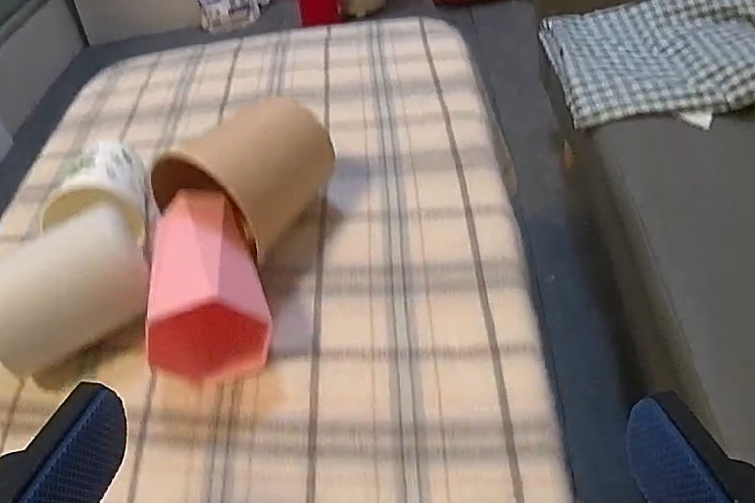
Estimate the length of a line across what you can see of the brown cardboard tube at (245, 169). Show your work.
Physical span ≈ 7.3 cm
Edge pixels: (205, 135), (299, 215)
Apparent span = √((299 - 205)² + (215 - 135)²) = 123 px
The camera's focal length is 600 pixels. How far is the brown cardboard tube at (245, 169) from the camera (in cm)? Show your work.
Distance = focal length · physical span / apparent span = 600 · 7.3 / 123 = 35.6 cm
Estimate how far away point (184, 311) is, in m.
0.270
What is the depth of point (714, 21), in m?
0.838
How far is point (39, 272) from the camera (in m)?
0.294
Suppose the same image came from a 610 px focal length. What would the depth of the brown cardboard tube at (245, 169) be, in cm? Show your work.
Distance = focal length · physical span / apparent span = 610 · 7.3 / 123 = 36.2 cm
